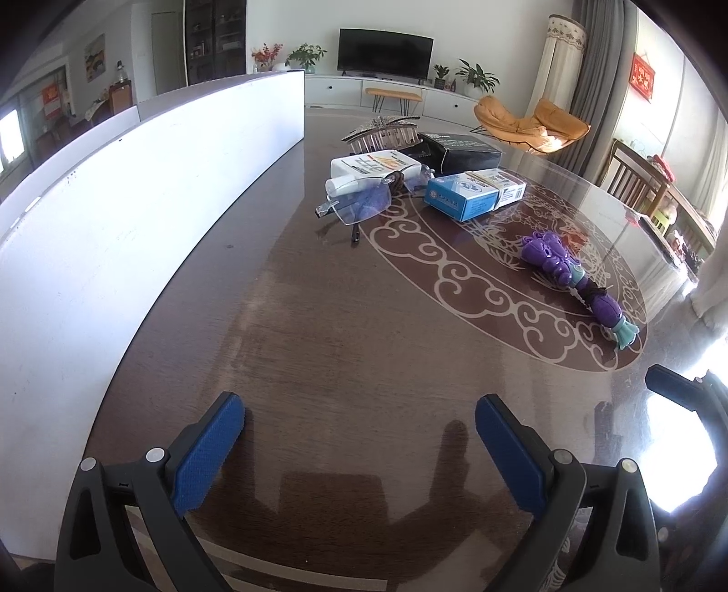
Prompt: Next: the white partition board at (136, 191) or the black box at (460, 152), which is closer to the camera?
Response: the white partition board

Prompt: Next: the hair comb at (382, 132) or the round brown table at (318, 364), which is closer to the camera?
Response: the round brown table

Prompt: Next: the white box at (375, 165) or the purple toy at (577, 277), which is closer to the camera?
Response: the purple toy

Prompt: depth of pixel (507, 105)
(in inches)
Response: about 73.4 in

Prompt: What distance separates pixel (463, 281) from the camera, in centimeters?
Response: about 17.2 cm

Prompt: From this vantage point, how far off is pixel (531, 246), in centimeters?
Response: about 17.9 cm

